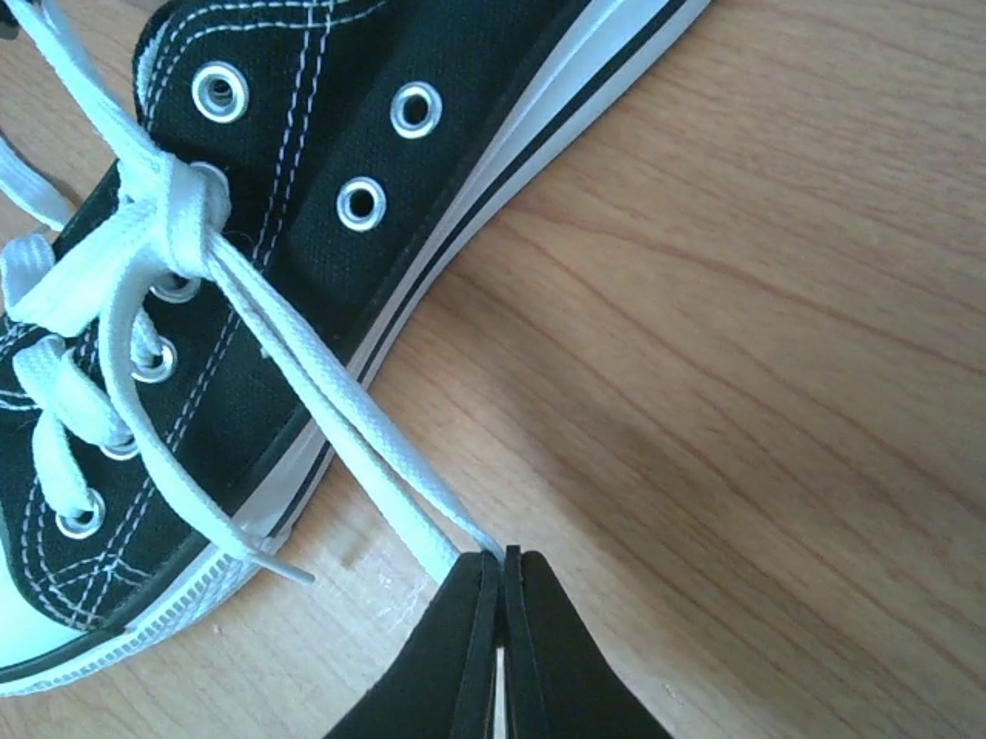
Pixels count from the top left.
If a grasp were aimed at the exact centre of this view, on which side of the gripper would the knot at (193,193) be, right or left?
left
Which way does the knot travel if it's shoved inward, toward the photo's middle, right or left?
right
